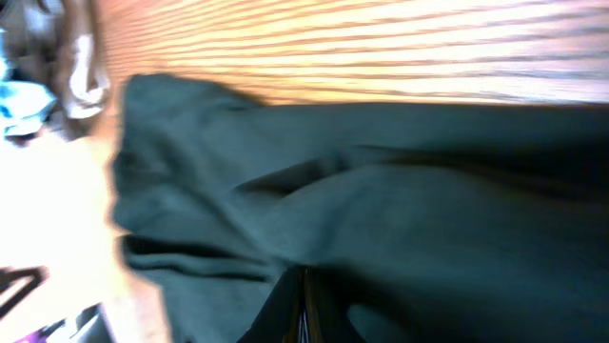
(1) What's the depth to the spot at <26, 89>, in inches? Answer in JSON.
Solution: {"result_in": 12.7}
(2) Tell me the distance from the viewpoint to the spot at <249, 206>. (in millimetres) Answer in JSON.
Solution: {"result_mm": 140}
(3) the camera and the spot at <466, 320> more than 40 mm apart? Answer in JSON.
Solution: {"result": true}
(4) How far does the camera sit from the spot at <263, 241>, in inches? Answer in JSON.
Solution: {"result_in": 5.4}
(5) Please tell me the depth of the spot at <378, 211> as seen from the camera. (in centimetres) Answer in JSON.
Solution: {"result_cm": 9.5}
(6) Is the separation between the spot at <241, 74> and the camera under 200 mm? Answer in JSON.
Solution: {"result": true}
